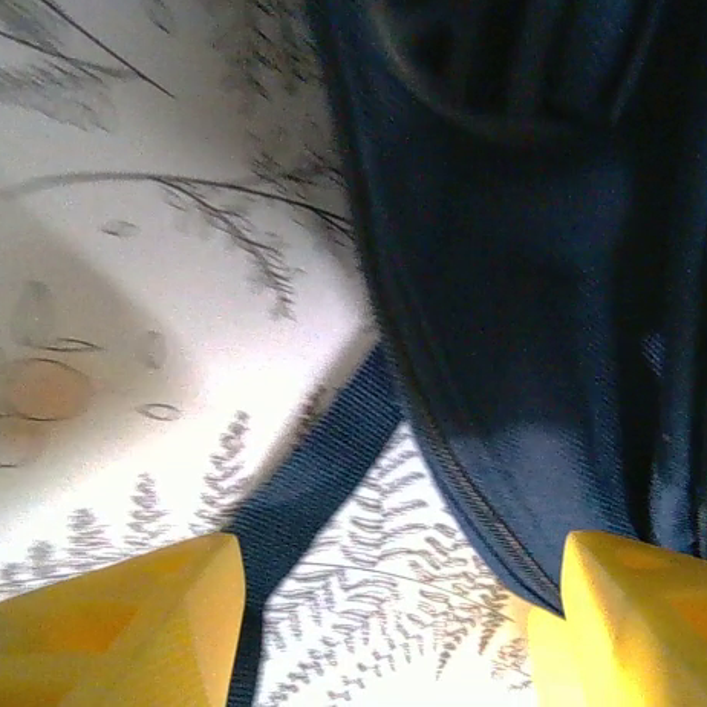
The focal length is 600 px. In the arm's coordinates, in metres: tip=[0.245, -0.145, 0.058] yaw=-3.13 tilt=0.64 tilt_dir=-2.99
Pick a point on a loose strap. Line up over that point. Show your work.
Loose strap: at (299, 505)
Where the gripper would land: (277, 441)
Offset right in the image ~ 0.004 m
Offset up in the image ~ -0.019 m
Image right, in the arm's axes = (cos(yaw), sin(yaw)) = (cos(-3.13), sin(-3.13)) = (-1.000, -0.012)
Image up, in the arm's axes = (-sin(yaw), cos(yaw)) = (0.012, -1.000)
Move = offset right * image right + offset up * image up = 0.004 * (-1.000, -0.012) + (-0.019) * (0.012, -1.000) = (-0.004, 0.019) m
Goal = tip + move = (0.245, -0.145) + (-0.004, 0.019) = (0.241, -0.126) m
Distance to move = sqrt((-0.004)**2 + 0.019**2) = 0.019 m
Already lined up (within 0.02 m)? 0.019 < 0.02, so yes
